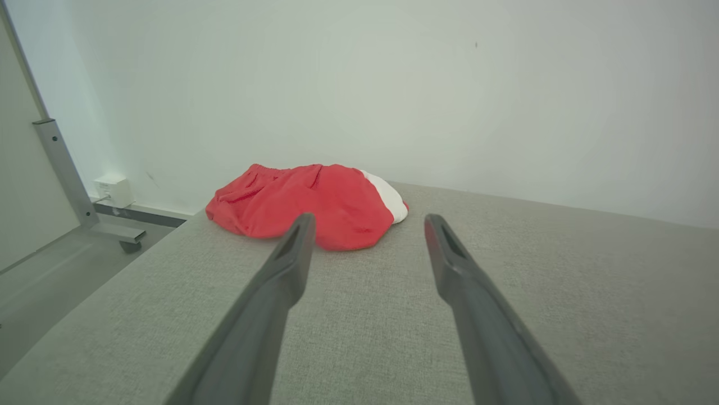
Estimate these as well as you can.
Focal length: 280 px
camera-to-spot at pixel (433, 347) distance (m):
0.217
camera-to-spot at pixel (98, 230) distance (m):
0.759
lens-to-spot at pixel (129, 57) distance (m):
0.660
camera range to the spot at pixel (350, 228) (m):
0.307
